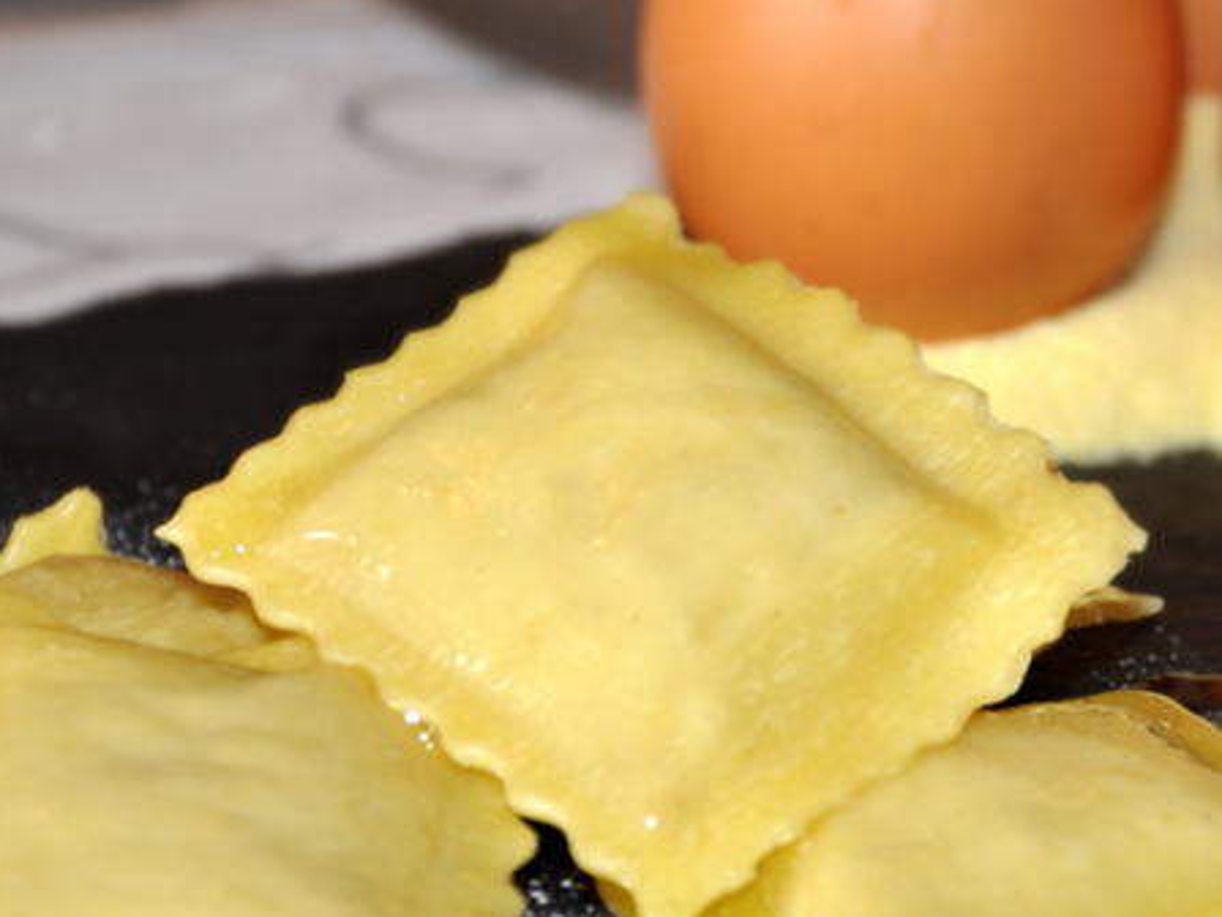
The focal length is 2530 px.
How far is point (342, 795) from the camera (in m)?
0.157
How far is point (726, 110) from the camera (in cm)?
21.5
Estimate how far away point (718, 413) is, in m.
0.167
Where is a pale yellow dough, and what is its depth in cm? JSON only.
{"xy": [664, 549], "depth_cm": 16.1}
